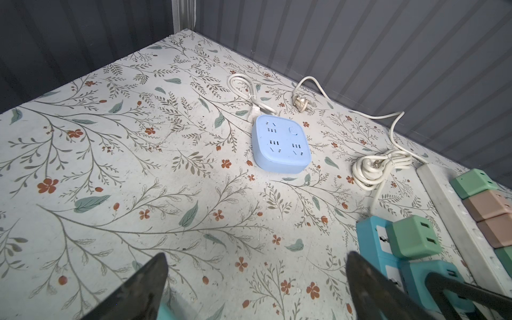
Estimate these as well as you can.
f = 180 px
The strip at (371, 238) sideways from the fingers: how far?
0.165 meters to the right
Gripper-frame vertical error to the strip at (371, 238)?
0.119 meters down
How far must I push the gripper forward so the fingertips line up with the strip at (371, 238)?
0.118 meters
